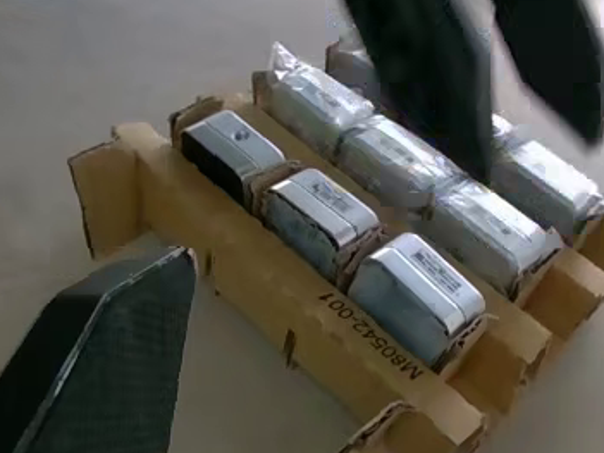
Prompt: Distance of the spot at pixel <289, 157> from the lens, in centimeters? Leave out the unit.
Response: 28.7

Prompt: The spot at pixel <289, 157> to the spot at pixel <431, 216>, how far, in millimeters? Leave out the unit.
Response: 65

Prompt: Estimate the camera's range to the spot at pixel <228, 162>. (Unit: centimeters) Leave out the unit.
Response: 26.7

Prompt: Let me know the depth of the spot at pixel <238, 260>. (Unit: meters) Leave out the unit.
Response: 0.256

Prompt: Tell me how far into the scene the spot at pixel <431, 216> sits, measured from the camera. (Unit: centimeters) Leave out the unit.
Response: 26.2

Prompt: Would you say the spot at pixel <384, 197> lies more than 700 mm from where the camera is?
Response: Nope

